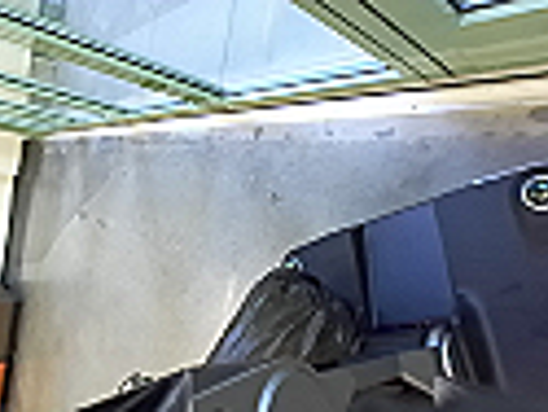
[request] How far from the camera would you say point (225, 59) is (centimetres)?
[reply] 182.9cm.
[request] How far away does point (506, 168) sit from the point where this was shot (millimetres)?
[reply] 928mm.
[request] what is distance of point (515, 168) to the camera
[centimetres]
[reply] 91.5cm.
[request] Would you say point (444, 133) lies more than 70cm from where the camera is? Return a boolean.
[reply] True
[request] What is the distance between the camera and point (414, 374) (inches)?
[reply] 23.6in.
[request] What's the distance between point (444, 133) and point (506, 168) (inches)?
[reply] 6.9in.
